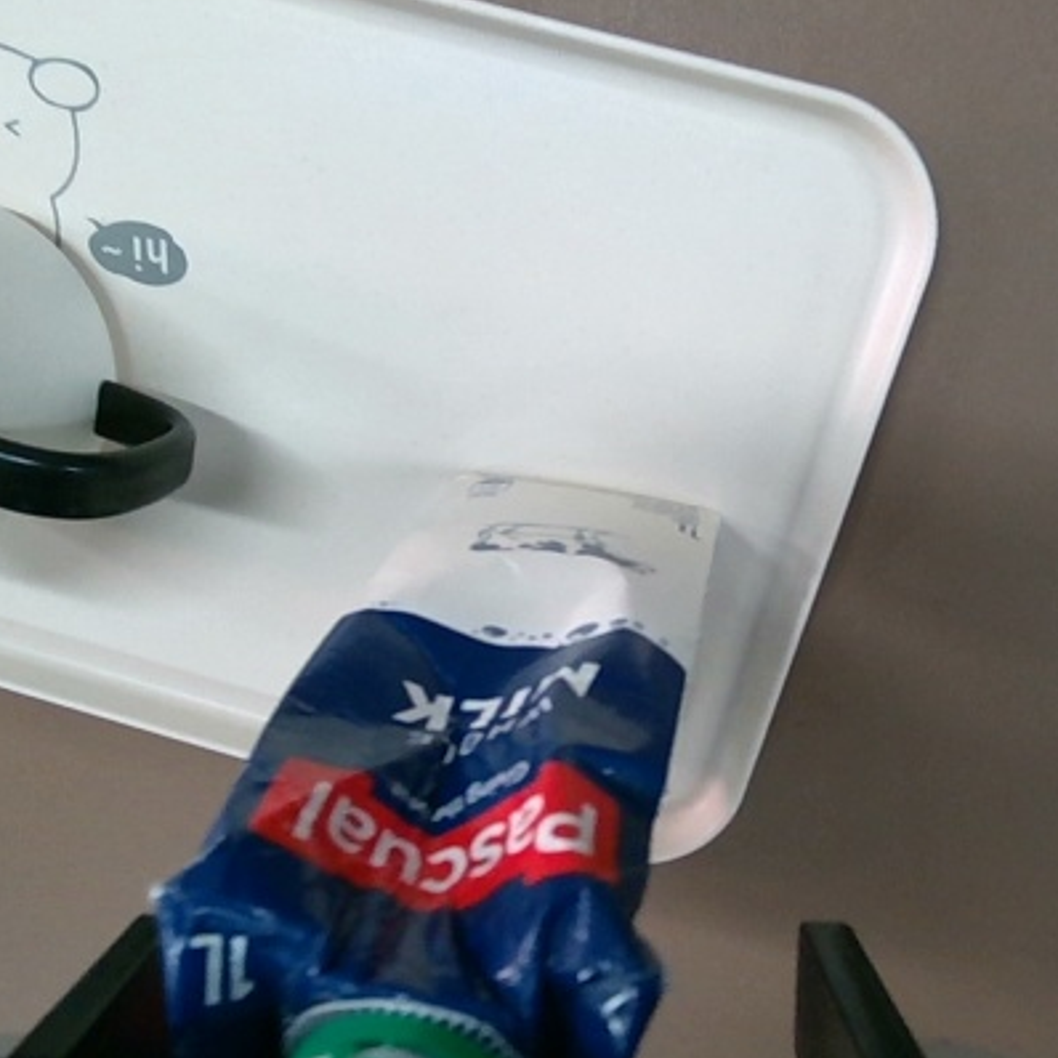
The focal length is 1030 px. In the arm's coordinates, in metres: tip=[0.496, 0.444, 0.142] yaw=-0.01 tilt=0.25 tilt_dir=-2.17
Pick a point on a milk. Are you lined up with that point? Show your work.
Milk: pixel (445, 862)
Where the gripper would land: (598, 623)
Error right in the image ≈ -0.004 m
Error up in the image ≈ 0.027 m, after correcting for the viewing angle (in raw pixels, the point is below the landing spot)
Image right, in the arm's axes = (cos(yaw), sin(yaw)) = (cos(-0.01), sin(-0.01)) = (1.000, -0.010)
Image up, in the arm's axes = (-sin(yaw), cos(yaw)) = (0.010, 1.000)
Move = error right * image right + error up * image up = -0.004 * (1.000, -0.010) + 0.027 * (0.010, 1.000) = (-0.004, 0.027) m
Target = tip + move = (0.496, 0.444) + (-0.004, 0.027) = (0.492, 0.471) m
Distance to move = sqrt((-0.004)^2 + 0.027^2) = 0.027 m
Lined up (within 0.02 m)? 0.027 >= 0.02, so no
